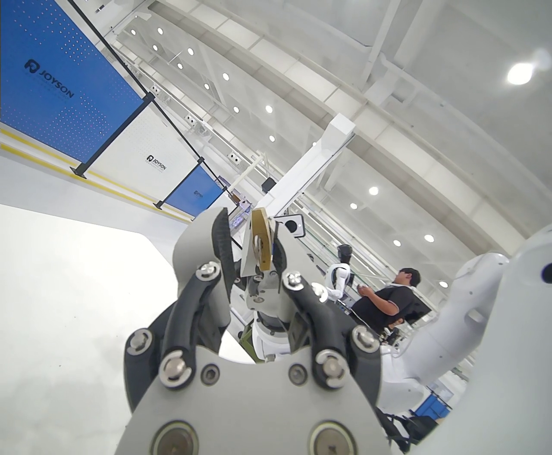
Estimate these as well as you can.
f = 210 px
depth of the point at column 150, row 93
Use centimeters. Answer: It's about 200.8 cm away.
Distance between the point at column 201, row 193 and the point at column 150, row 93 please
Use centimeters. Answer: That's roughly 214.2 cm.
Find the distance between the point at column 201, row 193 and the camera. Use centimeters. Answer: It's about 404.2 cm away.
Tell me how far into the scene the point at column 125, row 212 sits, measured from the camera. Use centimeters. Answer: It's 222.6 cm away.
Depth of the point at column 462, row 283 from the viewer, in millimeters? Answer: Looks like 385 mm.
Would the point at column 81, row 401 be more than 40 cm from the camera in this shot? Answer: No.
